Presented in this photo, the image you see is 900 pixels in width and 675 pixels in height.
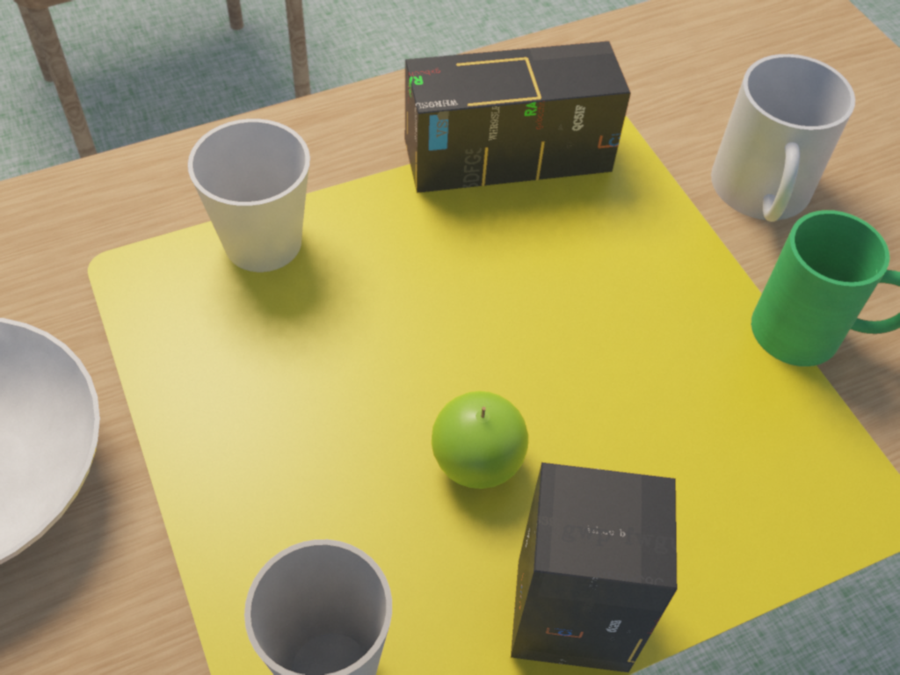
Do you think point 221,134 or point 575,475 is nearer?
point 575,475

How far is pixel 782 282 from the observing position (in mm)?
716

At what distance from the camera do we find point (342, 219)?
0.82 meters

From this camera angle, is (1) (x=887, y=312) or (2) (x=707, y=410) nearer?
(2) (x=707, y=410)

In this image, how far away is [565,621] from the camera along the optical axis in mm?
566

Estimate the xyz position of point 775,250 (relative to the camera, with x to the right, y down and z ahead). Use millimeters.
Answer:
(262, -70, 827)

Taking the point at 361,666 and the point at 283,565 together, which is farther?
the point at 283,565

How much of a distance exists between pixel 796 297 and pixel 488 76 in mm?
287

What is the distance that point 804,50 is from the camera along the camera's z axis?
0.97m

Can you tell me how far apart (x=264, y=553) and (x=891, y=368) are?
0.47 metres

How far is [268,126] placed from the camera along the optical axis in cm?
75.9

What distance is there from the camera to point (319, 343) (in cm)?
75.4

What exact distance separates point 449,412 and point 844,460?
0.28 metres

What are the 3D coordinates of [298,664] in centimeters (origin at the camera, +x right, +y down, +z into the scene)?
(-9.1, 19.5, 61.5)

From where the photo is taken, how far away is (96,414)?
0.66 m

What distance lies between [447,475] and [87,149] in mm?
1228

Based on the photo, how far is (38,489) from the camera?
2.216ft
